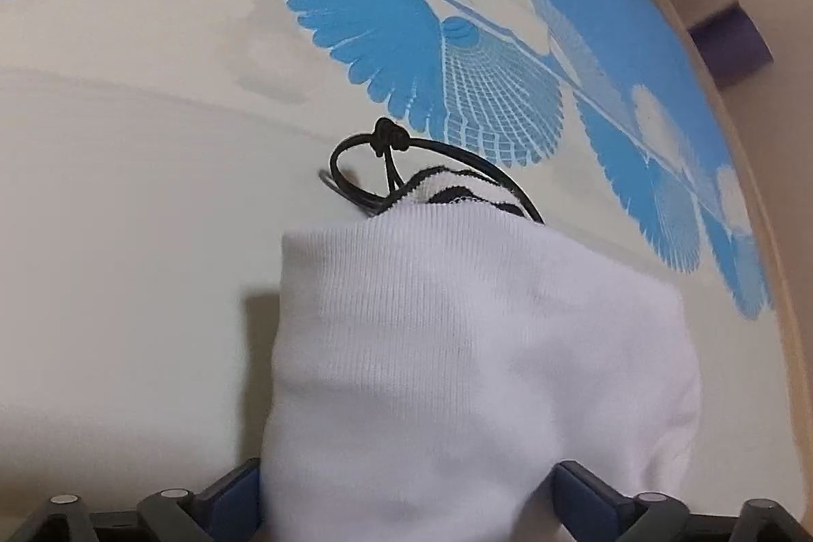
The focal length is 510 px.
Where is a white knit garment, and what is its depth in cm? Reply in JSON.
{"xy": [472, 368], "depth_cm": 12.5}
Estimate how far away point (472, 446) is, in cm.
12.6
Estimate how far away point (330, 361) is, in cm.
12.1
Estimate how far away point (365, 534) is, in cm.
12.1
